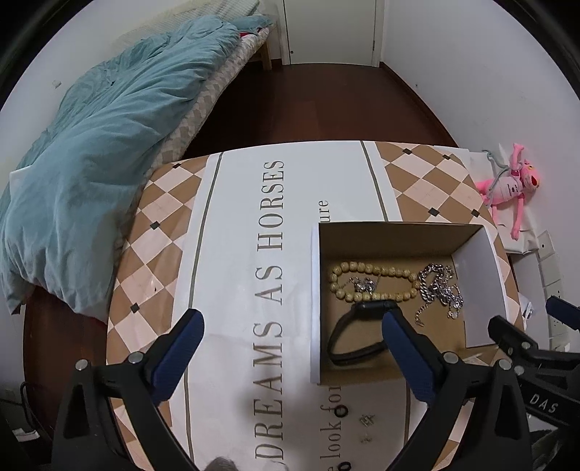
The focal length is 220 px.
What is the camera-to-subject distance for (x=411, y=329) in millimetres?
87

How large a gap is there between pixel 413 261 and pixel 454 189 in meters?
0.157

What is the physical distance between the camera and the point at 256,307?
0.700 feet

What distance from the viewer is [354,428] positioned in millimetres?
151

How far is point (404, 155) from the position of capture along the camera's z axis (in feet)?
0.971

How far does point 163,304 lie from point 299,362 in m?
0.163

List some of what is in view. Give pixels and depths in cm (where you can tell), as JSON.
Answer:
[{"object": "white lettered band", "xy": [254, 254]}, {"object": "teal duvet", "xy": [91, 145]}, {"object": "black wristband", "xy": [353, 335], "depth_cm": 19.2}, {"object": "black ring", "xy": [341, 410]}, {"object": "wooden bead bracelet", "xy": [373, 270]}, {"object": "open cardboard box", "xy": [315, 290], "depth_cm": 14.7}]

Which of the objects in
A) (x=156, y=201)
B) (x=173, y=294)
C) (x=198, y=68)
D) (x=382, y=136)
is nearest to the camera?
(x=173, y=294)

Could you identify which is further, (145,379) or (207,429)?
(207,429)

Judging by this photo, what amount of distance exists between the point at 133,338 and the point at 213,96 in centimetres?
63.8

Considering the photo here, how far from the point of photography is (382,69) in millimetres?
1497

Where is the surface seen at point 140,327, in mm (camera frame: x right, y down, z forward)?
(-179, 96, 207)

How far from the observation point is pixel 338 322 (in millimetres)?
195

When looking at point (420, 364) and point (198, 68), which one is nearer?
point (420, 364)

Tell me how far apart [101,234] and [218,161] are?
206 millimetres

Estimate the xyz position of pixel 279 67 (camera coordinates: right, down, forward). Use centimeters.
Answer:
(-11.3, -163.0, 154.3)

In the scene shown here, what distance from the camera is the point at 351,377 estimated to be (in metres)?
0.139

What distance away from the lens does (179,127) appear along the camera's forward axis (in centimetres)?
40.1
